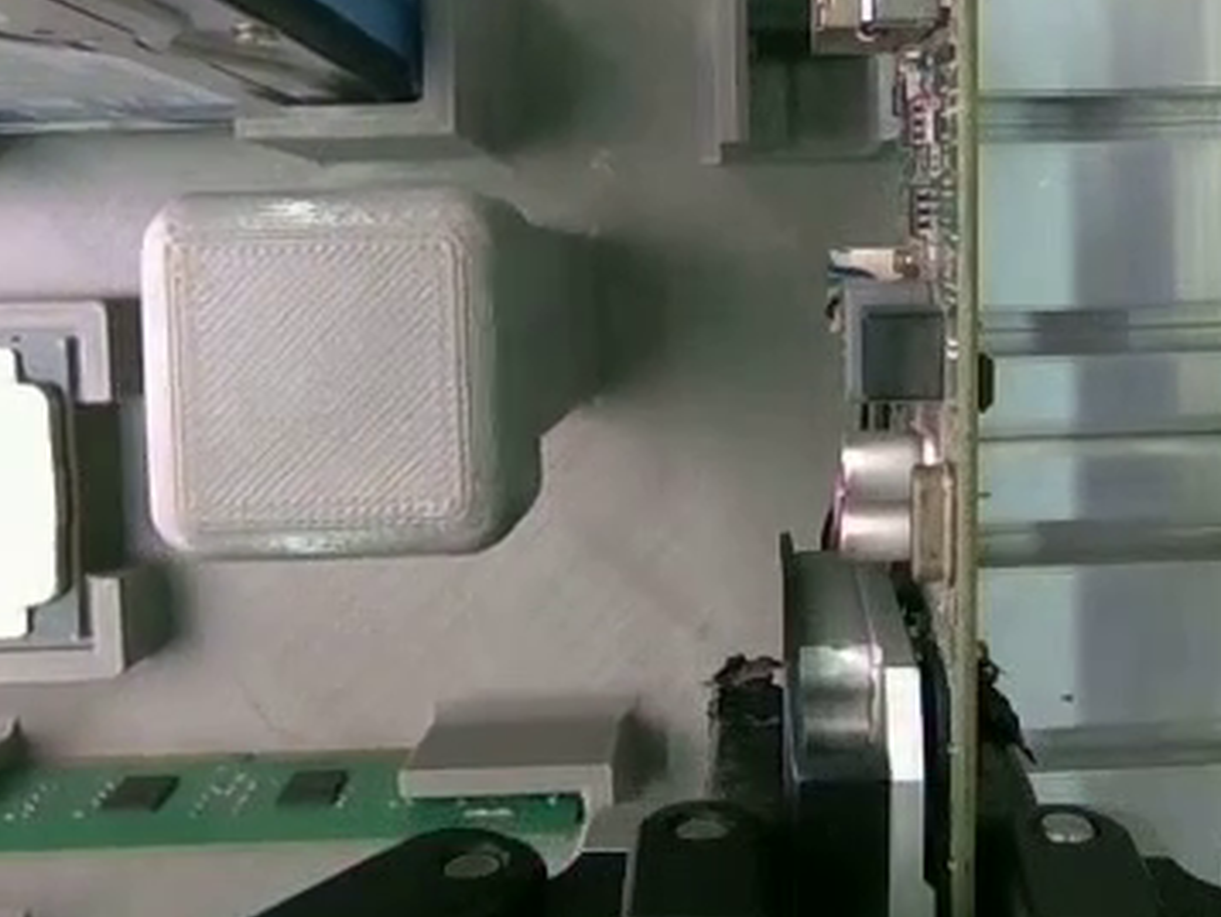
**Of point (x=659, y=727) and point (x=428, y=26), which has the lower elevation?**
point (x=659, y=727)

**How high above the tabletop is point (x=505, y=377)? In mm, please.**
~137 millimetres

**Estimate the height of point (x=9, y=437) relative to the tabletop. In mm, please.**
~15 millimetres

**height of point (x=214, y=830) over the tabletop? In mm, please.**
~23 millimetres

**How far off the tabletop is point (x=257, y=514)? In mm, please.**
~141 millimetres

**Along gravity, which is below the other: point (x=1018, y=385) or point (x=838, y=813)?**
point (x=1018, y=385)

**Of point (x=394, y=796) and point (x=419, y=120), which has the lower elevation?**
point (x=394, y=796)

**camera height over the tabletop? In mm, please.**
~245 millimetres

